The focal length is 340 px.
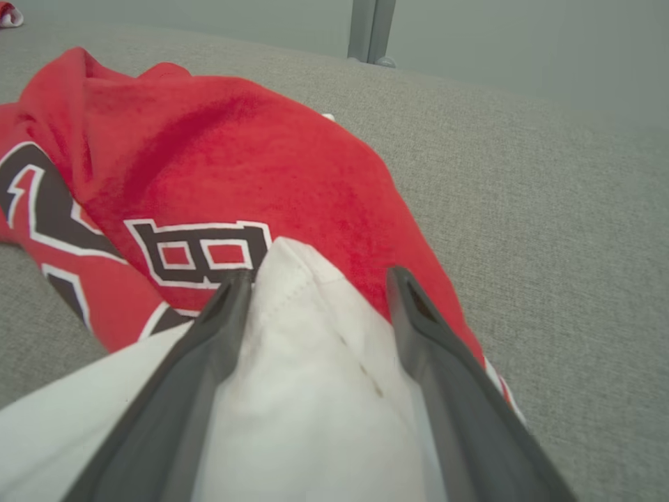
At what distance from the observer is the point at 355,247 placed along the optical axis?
0.394 ft

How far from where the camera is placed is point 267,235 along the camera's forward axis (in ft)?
0.389

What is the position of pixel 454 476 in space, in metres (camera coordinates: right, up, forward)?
(0.021, -0.040, 0.062)

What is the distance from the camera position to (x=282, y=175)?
0.127 meters

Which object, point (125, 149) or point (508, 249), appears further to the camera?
point (508, 249)

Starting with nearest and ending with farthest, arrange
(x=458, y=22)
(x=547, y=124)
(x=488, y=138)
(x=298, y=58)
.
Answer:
(x=488, y=138) → (x=547, y=124) → (x=298, y=58) → (x=458, y=22)

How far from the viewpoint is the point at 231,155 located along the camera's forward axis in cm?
13.0

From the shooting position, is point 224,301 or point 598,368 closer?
point 224,301

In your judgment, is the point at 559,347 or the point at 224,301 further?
the point at 559,347

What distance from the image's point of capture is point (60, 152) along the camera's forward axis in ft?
0.439

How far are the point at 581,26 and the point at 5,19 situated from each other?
74.4 cm

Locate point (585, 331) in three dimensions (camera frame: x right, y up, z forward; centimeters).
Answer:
(11.4, -3.7, 16.2)

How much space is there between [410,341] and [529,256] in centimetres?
13.2

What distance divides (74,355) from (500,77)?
2.283 ft

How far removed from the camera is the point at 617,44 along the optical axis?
20.69 inches

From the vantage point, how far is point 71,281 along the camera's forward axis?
95mm

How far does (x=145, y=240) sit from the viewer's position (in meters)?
0.124

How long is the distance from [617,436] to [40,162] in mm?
248

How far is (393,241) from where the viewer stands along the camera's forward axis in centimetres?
12.1

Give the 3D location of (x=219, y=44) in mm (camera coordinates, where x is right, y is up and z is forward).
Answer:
(-109, 198, 316)

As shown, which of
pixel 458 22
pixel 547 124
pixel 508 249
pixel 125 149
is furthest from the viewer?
pixel 458 22

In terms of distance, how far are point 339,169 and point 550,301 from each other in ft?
0.397

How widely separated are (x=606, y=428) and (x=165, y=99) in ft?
0.702
